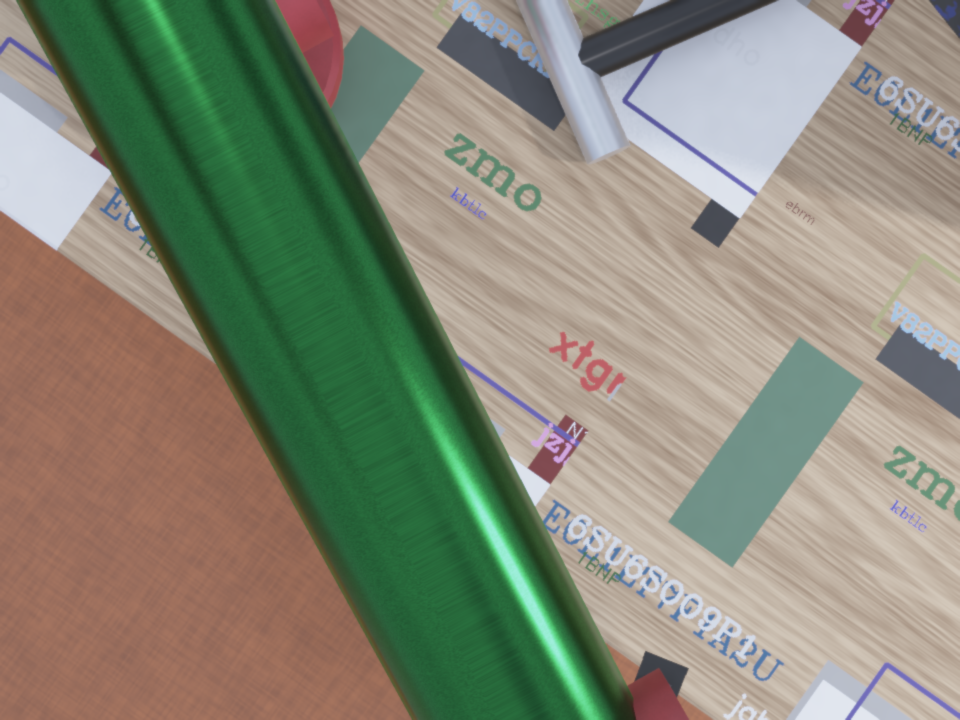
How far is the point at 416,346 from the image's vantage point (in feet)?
2.415

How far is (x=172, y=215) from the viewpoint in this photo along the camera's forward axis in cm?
71.1

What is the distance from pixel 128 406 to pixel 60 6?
1.412 metres

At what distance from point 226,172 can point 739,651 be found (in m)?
0.617

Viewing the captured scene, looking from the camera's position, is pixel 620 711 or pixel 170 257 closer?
pixel 170 257

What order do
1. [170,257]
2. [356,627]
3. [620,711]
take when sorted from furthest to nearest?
[356,627] → [620,711] → [170,257]

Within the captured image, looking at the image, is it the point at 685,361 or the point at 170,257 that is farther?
the point at 685,361

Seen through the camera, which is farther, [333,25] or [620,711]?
[333,25]

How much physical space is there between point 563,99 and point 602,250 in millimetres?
90

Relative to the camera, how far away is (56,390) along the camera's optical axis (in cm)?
207.7

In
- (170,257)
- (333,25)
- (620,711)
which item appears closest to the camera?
(170,257)

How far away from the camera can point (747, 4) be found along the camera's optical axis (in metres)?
1.212

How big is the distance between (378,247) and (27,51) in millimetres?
570

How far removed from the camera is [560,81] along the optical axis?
1.211m

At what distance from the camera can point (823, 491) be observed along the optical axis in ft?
4.028

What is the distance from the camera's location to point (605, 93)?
1213mm

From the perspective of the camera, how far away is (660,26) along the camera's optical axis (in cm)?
120.8

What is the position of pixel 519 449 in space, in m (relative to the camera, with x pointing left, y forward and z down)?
(-0.023, 1.229, 0.051)

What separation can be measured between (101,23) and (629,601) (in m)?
0.628

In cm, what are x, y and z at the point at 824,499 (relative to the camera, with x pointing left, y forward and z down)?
(-19.8, 122.8, 8.0)

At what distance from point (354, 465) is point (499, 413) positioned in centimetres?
50.0

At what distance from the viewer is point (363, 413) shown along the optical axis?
2.387 feet

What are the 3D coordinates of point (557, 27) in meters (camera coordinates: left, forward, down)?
(-0.044, 1.207, -0.188)
